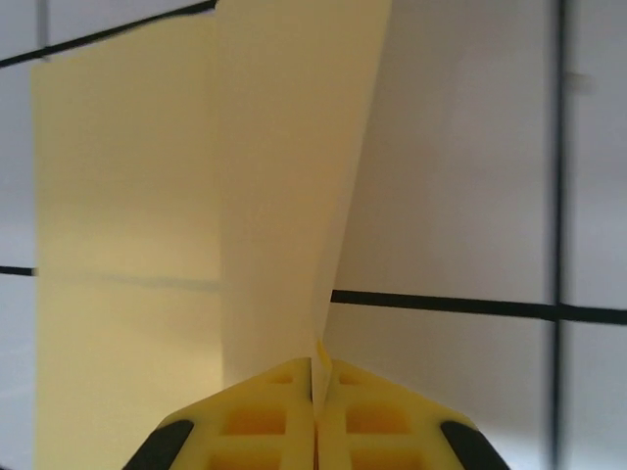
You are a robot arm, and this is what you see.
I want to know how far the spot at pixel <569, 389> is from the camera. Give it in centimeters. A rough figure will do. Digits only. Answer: 10
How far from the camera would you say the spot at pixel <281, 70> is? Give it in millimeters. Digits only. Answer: 126
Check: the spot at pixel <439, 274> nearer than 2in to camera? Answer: no
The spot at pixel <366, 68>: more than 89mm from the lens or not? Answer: yes
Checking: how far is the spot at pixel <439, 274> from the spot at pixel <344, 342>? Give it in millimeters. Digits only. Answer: 35
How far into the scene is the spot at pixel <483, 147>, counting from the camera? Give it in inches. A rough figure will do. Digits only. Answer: 4
